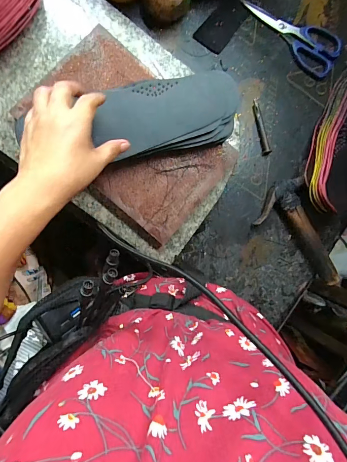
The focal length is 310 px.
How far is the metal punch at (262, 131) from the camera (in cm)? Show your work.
Endpoints: (255, 99), (267, 155)
Real span ~ 9.5 cm
Span in the image = sqrt((267 - 255)**2 + (155 - 99)**2) = 57 px
Depth = focal length * real span / span in the image = 310 * 9.5 / 57 = 51.7 cm
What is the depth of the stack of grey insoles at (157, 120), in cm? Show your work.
Endpoints: (92, 127), (239, 101)
Real span ~ 20.8 cm
Span in the image = sqrt((239 - 92)**2 + (127 - 101)**2) = 149 px
Depth = focal length * real span / span in the image = 310 * 20.8 / 149 = 43.3 cm
